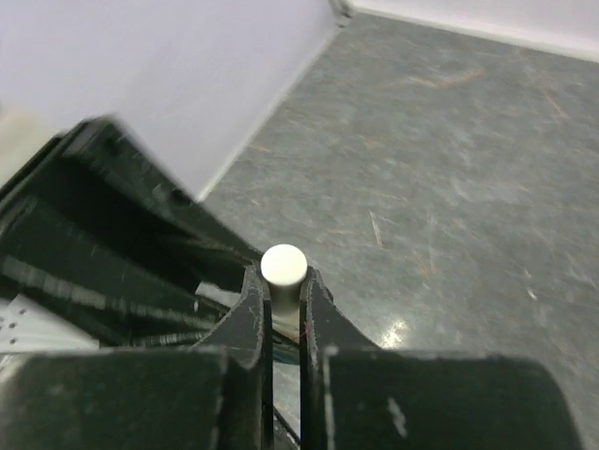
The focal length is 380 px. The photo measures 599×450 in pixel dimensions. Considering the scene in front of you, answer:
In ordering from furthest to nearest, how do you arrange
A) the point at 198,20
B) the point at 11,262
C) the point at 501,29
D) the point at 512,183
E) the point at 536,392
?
the point at 198,20
the point at 501,29
the point at 512,183
the point at 11,262
the point at 536,392

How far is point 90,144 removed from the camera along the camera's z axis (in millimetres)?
139

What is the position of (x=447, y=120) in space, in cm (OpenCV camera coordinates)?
(24.7, -17.4, 63.4)

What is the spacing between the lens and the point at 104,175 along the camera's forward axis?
0.14 m

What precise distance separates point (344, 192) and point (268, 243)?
166mm

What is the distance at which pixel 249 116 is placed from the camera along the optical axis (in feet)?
2.86

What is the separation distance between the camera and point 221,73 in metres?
0.79

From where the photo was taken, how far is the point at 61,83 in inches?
24.06

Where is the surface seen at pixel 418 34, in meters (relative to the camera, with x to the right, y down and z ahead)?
(0.232, -0.372, 0.737)

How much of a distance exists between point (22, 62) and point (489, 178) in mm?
727

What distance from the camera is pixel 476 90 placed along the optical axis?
63.2 cm

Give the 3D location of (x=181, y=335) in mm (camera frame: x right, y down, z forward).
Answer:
(-46, 43, 147)

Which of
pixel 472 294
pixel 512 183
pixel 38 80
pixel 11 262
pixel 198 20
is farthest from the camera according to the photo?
pixel 198 20

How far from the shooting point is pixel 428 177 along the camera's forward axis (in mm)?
608

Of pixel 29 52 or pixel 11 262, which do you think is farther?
pixel 29 52

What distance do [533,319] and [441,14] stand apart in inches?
22.43

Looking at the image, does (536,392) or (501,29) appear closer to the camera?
(536,392)

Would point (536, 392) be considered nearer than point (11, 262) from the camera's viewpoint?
Yes

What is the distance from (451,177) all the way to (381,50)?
1.099ft

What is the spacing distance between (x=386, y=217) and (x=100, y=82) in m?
0.54

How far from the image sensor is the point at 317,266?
636 millimetres

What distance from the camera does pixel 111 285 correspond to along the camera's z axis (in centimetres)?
13.6

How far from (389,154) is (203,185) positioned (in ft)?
1.41
